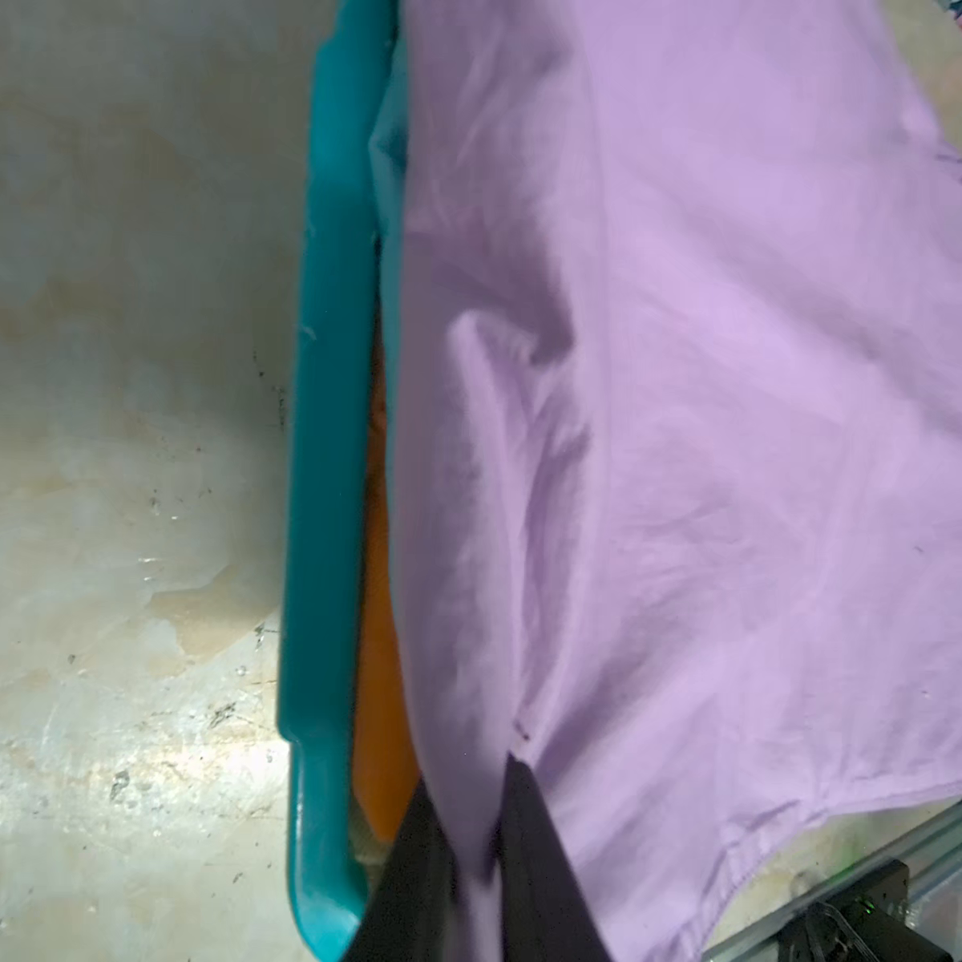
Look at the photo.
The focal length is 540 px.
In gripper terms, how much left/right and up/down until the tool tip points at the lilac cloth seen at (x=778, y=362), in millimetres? right by 85 mm / up by 45 mm
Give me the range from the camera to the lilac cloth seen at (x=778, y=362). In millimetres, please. ~159 mm
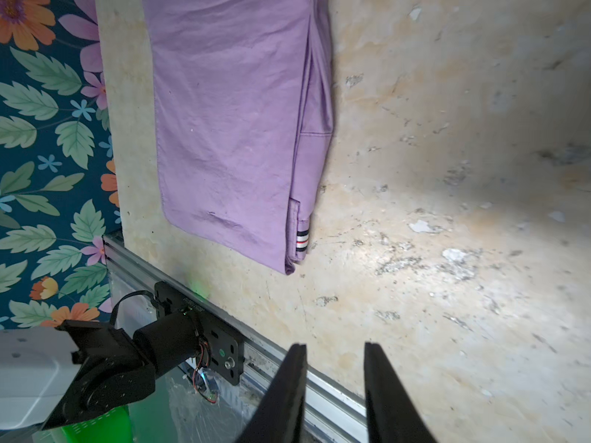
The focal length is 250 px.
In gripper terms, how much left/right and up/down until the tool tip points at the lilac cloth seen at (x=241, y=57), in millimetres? left by 74 mm / up by 109 mm
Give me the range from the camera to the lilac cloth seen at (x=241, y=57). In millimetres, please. ~222 mm
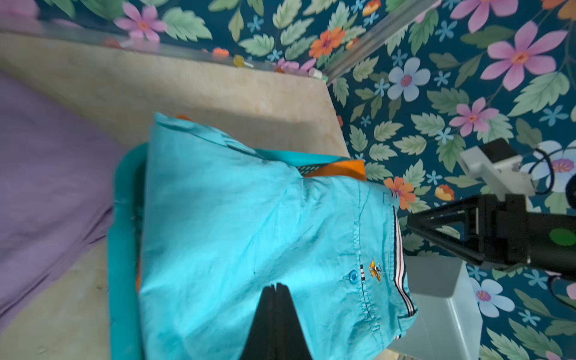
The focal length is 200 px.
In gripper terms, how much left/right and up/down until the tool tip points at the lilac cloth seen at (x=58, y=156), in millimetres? left by 222 mm / up by 17 mm
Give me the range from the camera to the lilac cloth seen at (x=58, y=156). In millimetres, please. ~200 mm
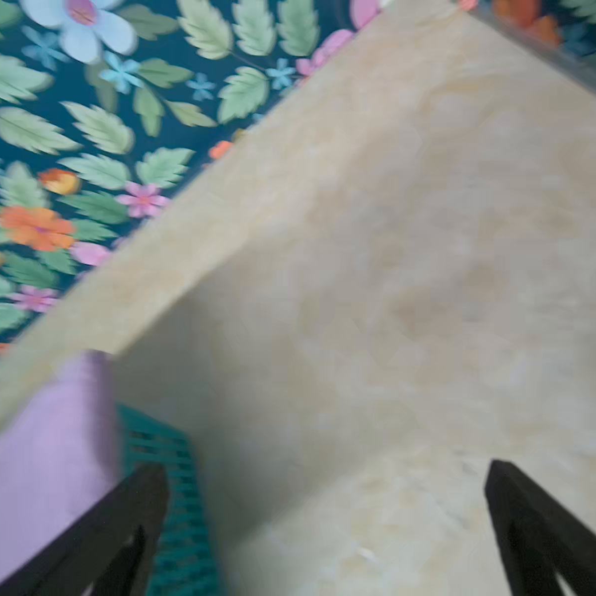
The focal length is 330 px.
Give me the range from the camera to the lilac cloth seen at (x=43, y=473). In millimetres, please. ~183 mm
